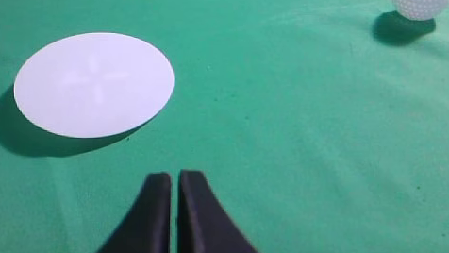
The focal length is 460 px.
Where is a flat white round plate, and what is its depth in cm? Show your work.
Position in the image: (94, 85)
Endpoints: (14, 84), (174, 84)
Span in pixels = 174 − 14 = 160 px
True span ≈ 11.8 cm
Distance from the camera = focal length × true span ÷ span in pixels = 460 × 11.8 ÷ 160 = 33.9 cm
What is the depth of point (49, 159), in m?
0.302
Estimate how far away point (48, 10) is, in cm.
45.6
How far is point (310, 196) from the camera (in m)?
0.255
